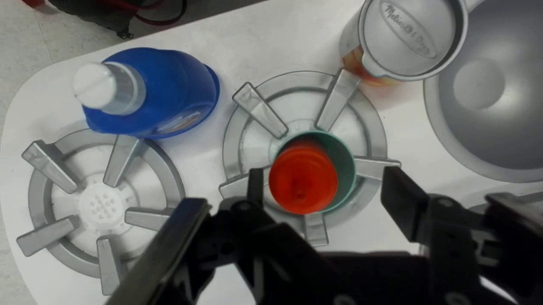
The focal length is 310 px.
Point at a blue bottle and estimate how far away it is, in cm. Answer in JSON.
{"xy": [146, 92], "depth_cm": 15.9}
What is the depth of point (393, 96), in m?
0.25
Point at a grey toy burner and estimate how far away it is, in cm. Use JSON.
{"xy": [99, 214], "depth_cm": 26.1}
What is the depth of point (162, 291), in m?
0.08
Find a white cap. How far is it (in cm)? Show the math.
Location: (108, 85)
Edges: (109, 62), (109, 113)
Size in the image = 113 − 62 = 51 px
Actual size ≈ 2.3 cm
Distance = focal length × actual size / size in the image = 310 × 2.3 / 51 = 14.0 cm
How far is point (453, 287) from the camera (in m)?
0.07
